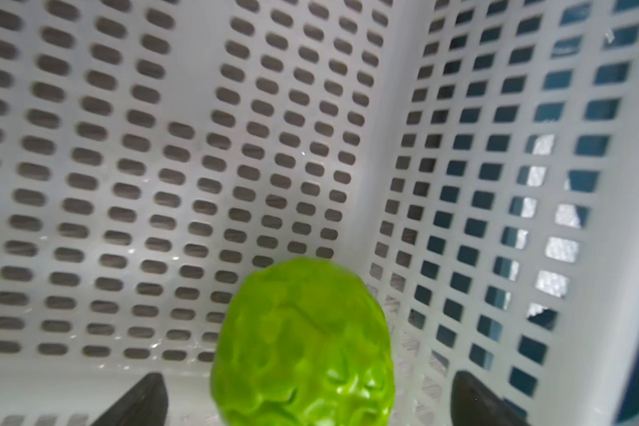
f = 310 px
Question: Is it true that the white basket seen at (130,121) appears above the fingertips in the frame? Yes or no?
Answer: Yes

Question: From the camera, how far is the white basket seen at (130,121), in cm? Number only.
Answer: 12.6

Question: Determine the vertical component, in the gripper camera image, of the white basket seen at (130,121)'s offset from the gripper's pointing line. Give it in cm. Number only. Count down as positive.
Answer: -6.2

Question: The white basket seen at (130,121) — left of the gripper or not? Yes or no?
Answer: Yes

